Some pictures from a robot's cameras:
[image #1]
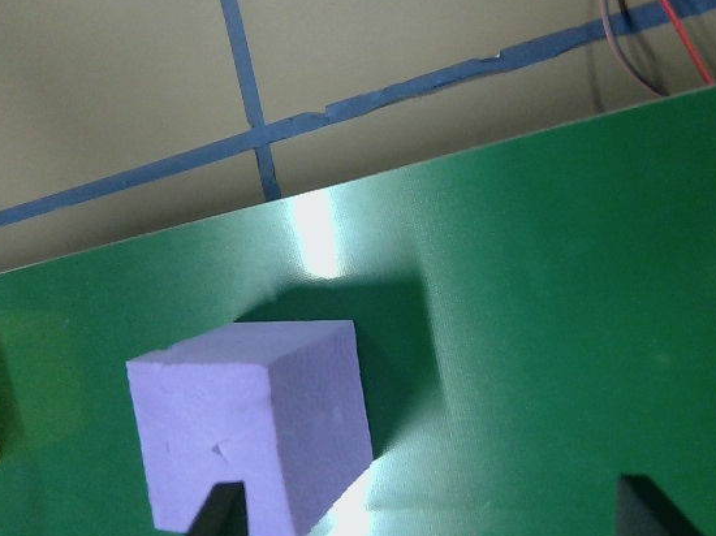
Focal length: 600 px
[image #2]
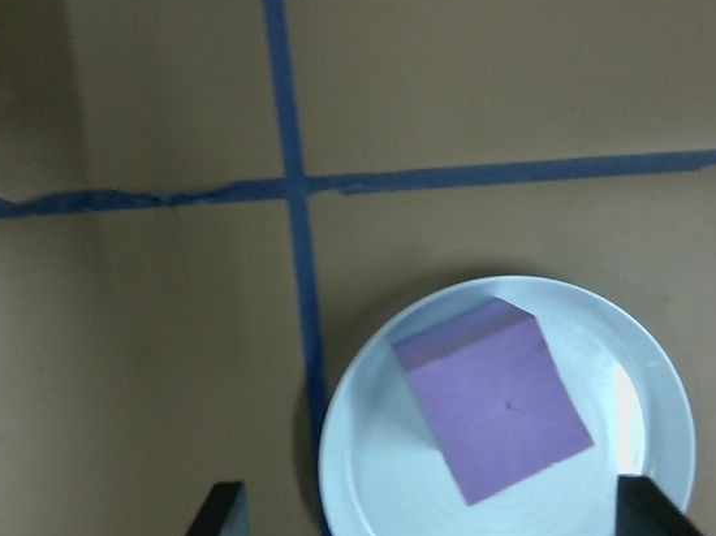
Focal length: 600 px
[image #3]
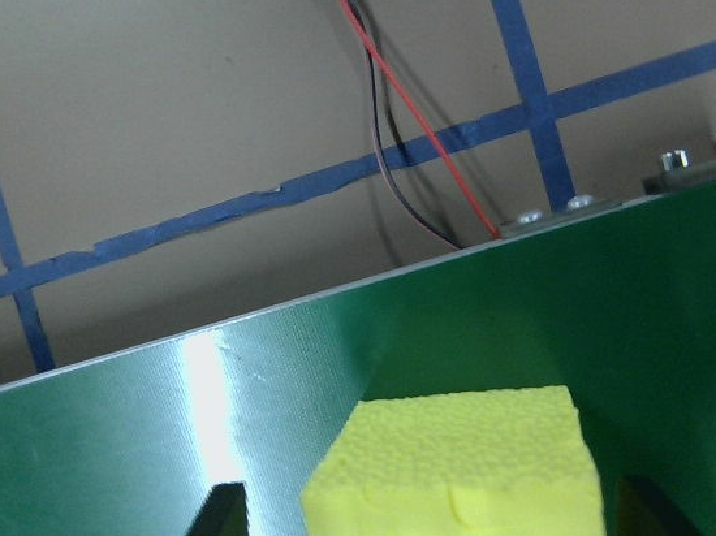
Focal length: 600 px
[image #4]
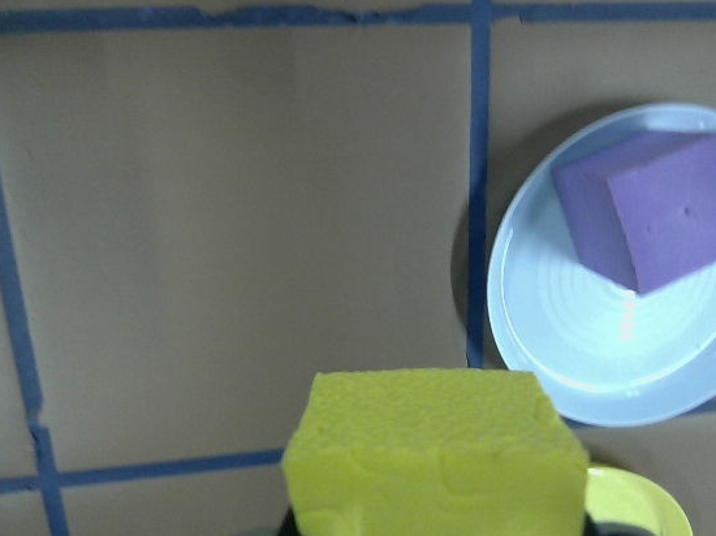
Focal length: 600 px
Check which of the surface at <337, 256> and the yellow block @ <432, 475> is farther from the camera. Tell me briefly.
The surface at <337, 256>, it's more distant.
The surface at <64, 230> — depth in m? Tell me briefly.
I'd estimate 0.313 metres.
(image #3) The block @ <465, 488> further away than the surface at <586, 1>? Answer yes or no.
No
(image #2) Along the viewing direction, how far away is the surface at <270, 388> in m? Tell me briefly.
Its depth is about 0.303 metres.
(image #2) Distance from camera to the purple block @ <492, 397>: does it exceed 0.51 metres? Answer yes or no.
No
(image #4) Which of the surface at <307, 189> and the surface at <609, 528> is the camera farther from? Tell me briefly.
The surface at <307, 189> lies farther out.
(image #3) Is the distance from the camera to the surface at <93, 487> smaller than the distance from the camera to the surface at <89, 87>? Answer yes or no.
Yes
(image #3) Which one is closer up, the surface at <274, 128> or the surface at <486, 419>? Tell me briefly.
It looks like the surface at <486, 419> is nearer.
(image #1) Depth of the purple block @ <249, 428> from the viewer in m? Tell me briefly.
The purple block @ <249, 428> sits about 0.194 metres away.
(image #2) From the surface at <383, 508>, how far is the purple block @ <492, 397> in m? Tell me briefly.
Approximately 0.093 metres.
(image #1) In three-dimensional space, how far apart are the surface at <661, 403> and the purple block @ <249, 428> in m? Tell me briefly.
Close to 0.132 metres.
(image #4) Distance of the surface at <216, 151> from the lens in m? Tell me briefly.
The camera is 0.307 metres from the surface at <216, 151>.
